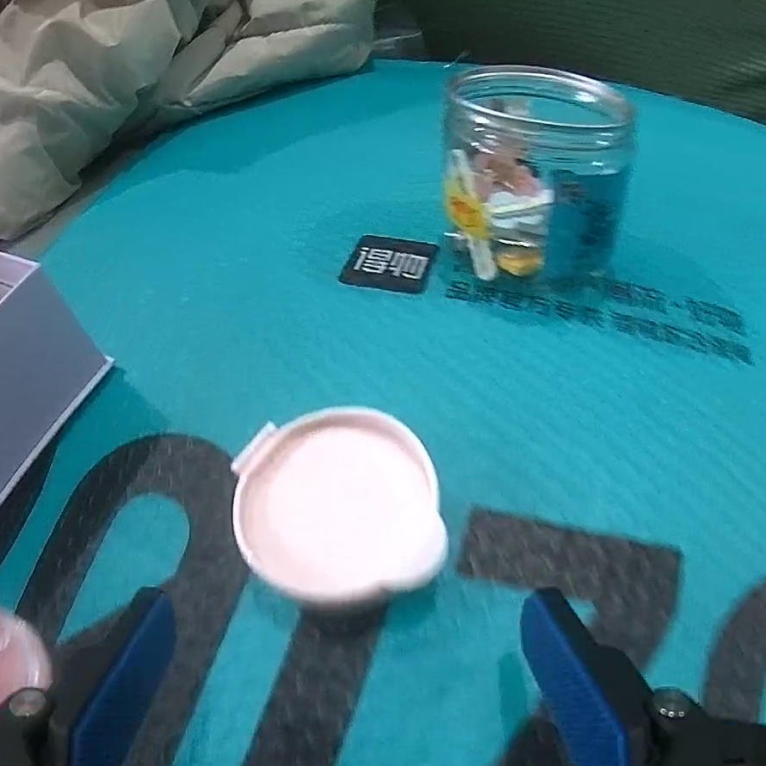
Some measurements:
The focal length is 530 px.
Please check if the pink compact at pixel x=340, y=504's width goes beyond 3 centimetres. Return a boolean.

True

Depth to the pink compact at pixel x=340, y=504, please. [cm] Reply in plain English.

Roughly 14.7 centimetres from the viewpoint.

